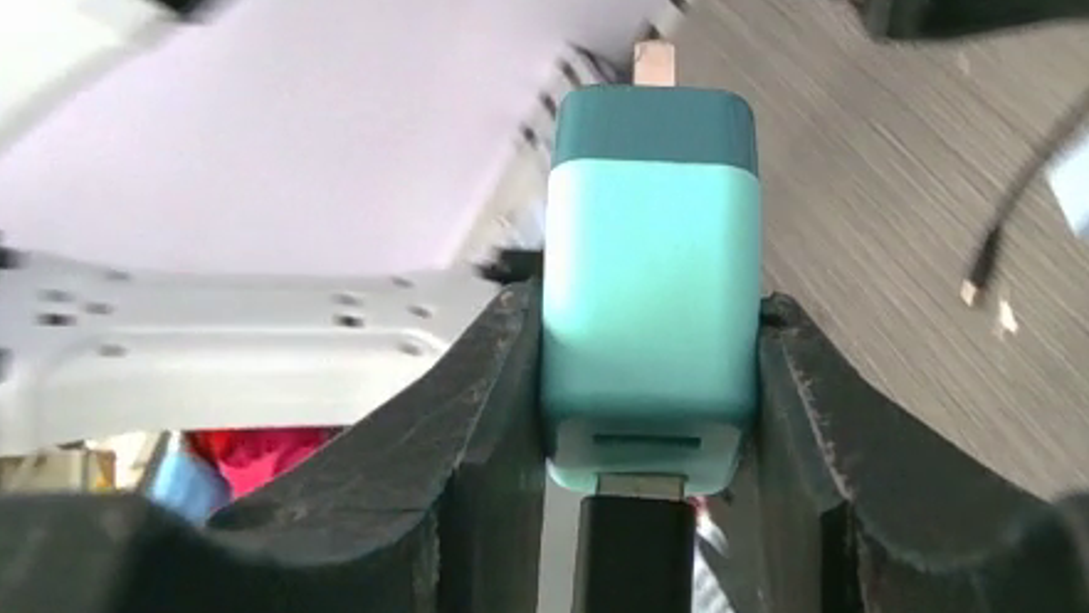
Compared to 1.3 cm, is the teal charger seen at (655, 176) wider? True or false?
true
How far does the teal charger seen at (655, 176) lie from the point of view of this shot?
around 132 mm
